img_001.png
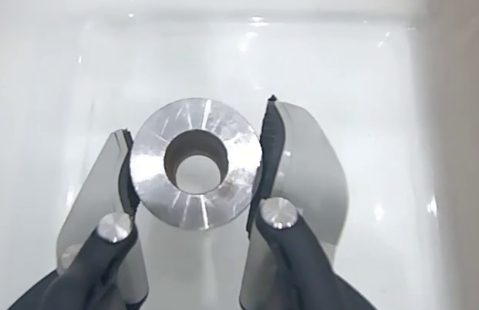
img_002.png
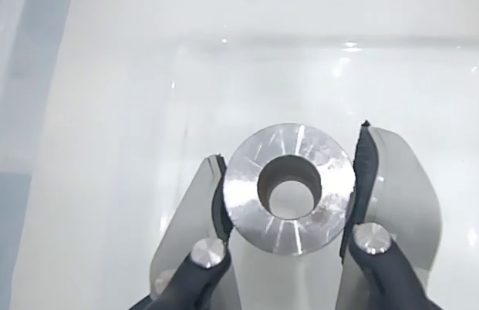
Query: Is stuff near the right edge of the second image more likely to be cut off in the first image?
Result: no
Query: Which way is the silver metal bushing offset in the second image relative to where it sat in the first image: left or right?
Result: right
